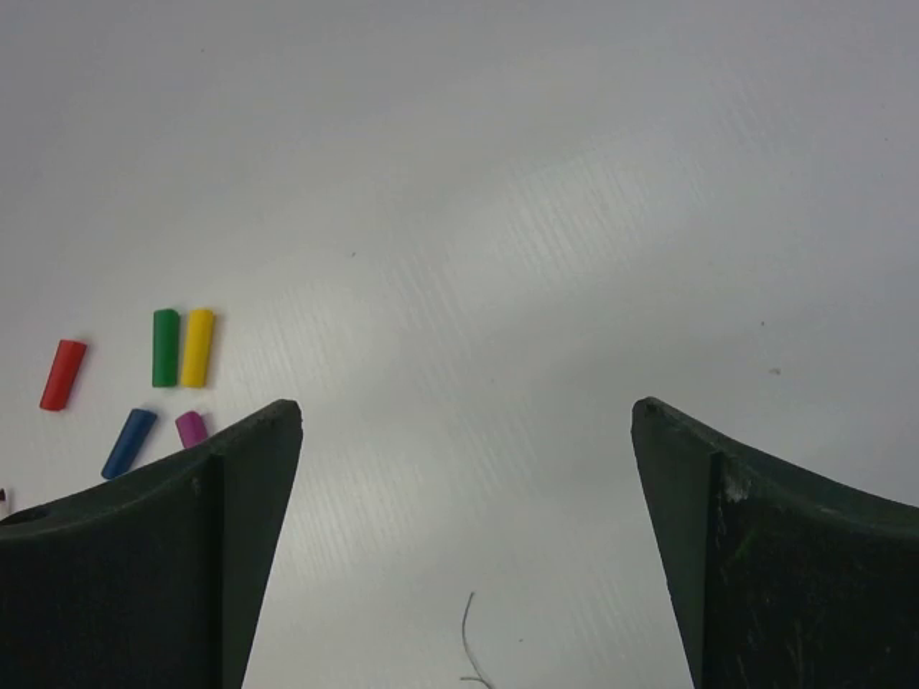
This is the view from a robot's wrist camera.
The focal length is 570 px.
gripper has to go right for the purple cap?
No.
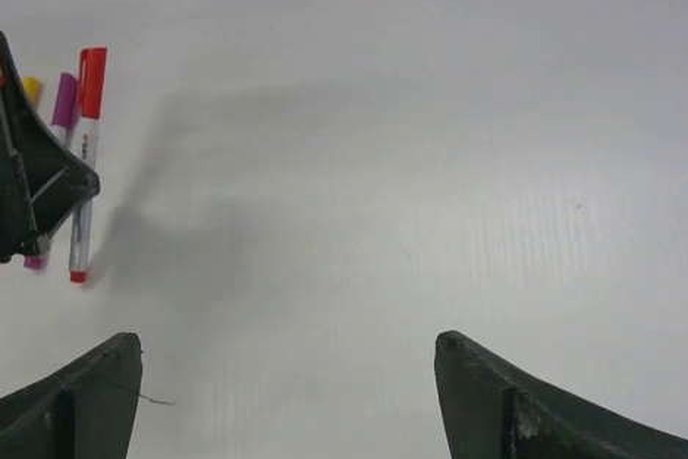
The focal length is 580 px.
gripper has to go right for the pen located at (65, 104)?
No.
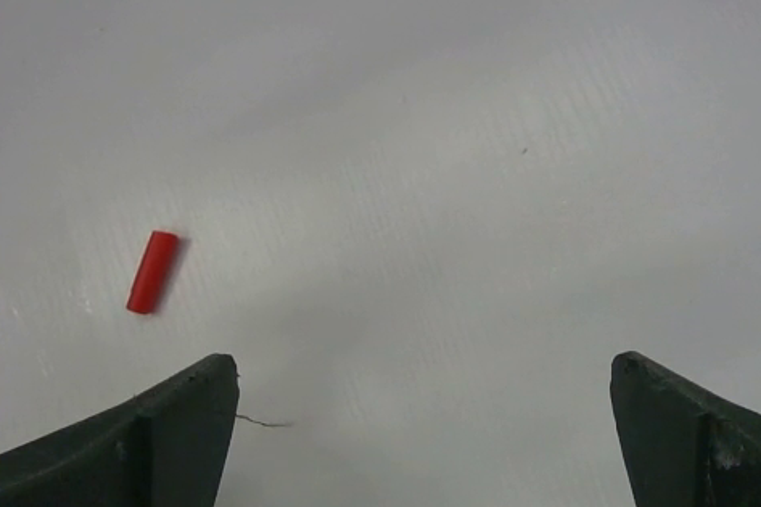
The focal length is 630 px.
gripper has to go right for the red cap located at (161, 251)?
No.
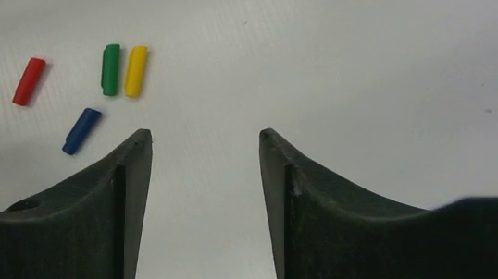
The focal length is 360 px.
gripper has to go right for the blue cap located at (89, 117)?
No.
